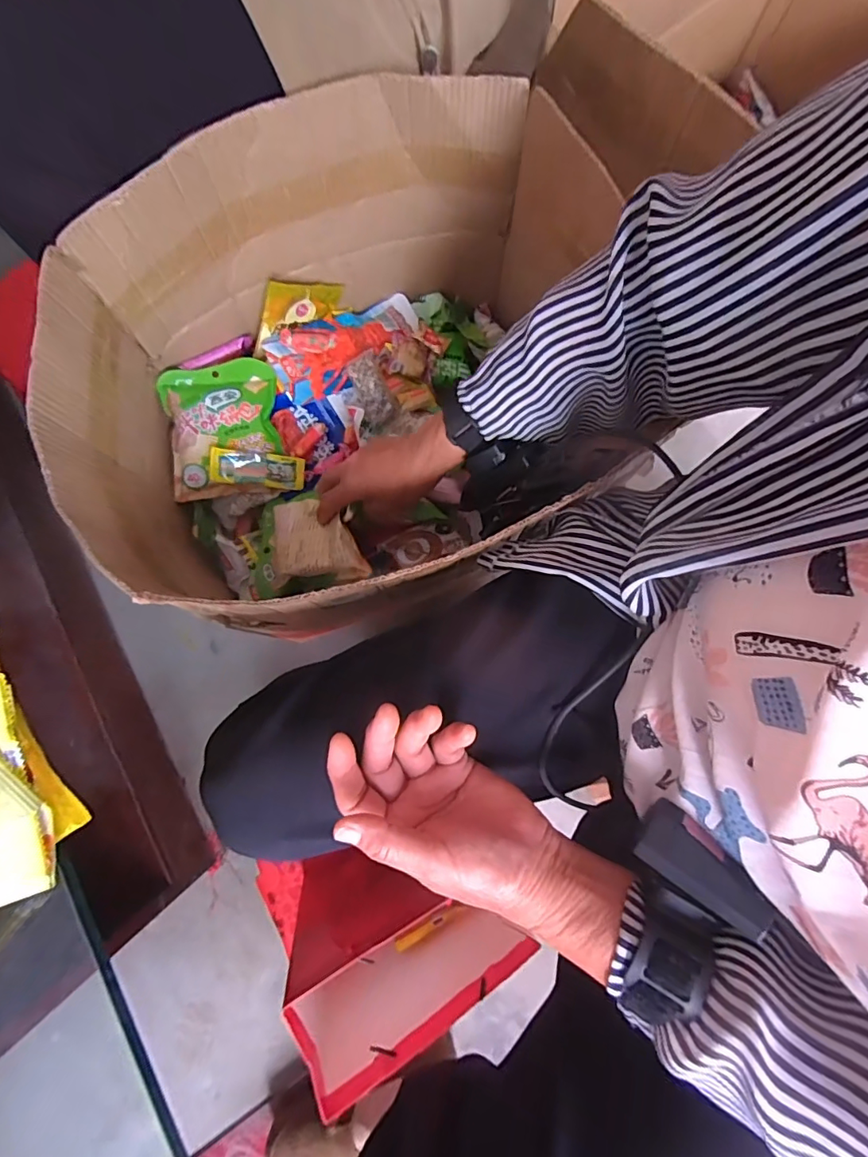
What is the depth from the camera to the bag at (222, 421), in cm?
57.8
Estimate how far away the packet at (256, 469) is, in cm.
57.4
